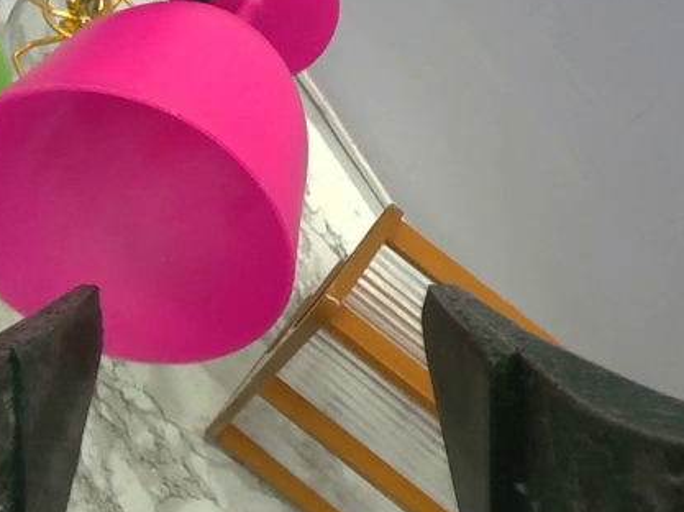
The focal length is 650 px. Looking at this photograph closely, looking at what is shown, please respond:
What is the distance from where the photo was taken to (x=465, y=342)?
119 millimetres

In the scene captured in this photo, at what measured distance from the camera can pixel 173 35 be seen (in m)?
0.15

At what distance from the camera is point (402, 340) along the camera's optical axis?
1.363ft

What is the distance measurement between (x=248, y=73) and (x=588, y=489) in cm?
11.8

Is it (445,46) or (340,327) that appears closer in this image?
(340,327)

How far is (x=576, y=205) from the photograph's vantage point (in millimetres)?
675

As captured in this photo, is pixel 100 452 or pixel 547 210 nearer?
pixel 100 452

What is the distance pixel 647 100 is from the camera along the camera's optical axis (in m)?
0.59

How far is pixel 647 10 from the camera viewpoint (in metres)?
0.56

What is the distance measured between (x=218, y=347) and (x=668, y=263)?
1.856 ft

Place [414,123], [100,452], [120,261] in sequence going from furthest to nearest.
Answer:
1. [414,123]
2. [100,452]
3. [120,261]

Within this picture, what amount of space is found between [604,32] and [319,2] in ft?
1.38

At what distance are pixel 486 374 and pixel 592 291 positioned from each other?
2.077ft

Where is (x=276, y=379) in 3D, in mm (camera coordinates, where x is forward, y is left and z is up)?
(500, 51, -94)

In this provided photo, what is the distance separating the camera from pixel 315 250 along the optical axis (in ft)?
2.56

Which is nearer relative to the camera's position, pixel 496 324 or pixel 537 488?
pixel 537 488

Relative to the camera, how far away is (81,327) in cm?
12.8

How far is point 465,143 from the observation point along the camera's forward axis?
0.76 m

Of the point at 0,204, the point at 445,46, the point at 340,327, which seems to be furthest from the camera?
the point at 445,46

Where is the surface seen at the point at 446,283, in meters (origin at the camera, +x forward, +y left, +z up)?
(0.444, -0.070, -0.018)

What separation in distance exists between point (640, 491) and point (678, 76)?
58.4 centimetres

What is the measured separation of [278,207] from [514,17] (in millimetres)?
603

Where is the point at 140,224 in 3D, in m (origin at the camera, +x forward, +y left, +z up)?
(0.173, 0.055, 0.009)
